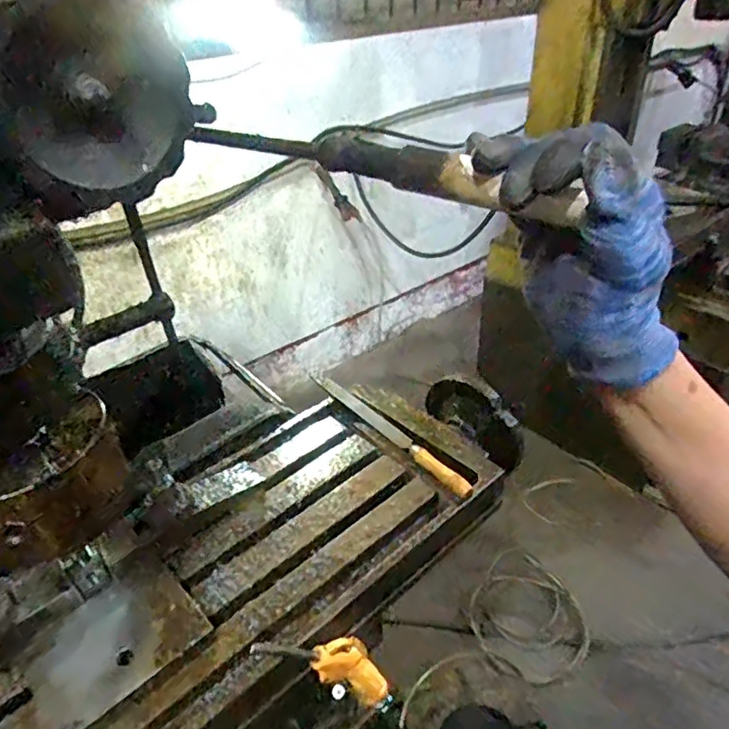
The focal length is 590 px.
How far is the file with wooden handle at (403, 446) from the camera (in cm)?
70.3
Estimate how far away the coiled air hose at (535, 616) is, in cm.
143.6
